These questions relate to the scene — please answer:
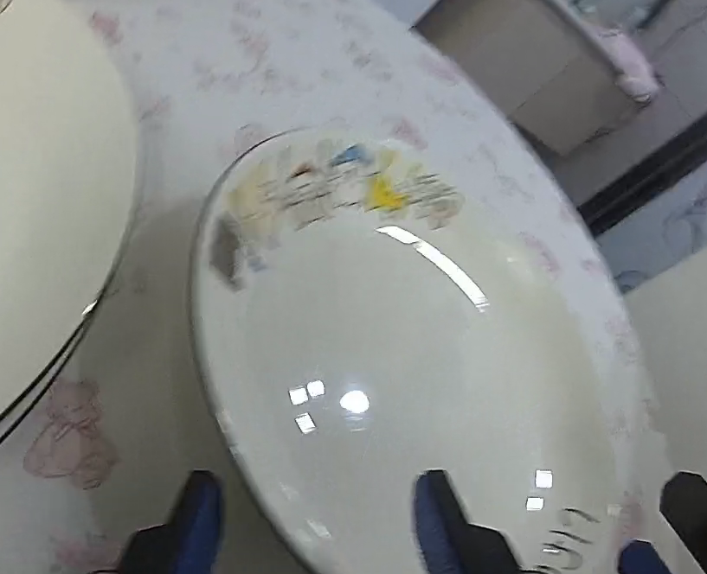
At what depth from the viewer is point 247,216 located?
0.567 feet

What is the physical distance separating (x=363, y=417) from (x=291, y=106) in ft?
0.56

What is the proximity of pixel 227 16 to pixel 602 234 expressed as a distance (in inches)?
76.63

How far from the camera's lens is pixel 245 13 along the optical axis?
0.999ft

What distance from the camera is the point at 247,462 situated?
0.335 ft

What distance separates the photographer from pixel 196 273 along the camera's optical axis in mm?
133

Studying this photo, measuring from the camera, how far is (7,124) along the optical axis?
144 mm

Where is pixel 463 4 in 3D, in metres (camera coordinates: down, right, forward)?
(-0.777, 0.307, 1.289)

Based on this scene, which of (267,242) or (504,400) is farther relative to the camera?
(504,400)

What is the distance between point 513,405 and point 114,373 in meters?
0.18

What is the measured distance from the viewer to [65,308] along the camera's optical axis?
104 mm

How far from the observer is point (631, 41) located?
61.11 inches

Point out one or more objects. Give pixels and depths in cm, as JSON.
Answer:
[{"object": "washroom counter", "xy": [562, 49], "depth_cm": 138.9}, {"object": "round table", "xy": [319, 23], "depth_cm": 35.9}, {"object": "deep white plate", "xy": [406, 369], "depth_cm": 21.6}]

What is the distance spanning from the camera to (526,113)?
5.339ft

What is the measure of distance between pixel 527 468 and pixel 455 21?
4.575 feet

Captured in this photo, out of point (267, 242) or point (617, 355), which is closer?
point (267, 242)

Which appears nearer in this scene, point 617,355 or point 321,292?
point 321,292

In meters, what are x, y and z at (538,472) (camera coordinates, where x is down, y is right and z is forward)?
(0.080, 0.084, 0.217)
